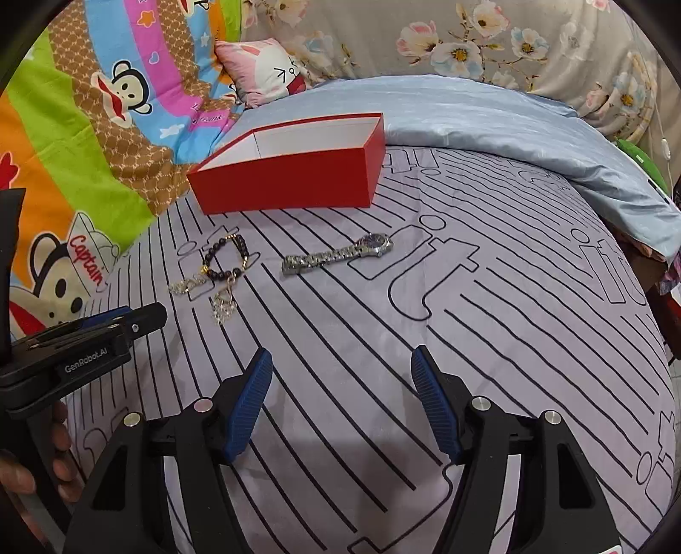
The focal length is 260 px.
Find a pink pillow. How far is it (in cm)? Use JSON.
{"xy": [263, 72], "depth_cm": 71.5}
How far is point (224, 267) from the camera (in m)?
0.23
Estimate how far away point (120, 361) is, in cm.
9.6
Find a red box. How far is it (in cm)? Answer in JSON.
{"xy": [315, 162], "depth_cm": 23.4}
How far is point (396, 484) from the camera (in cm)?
10.4
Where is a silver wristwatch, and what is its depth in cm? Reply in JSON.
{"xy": [377, 243], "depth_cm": 21.6}
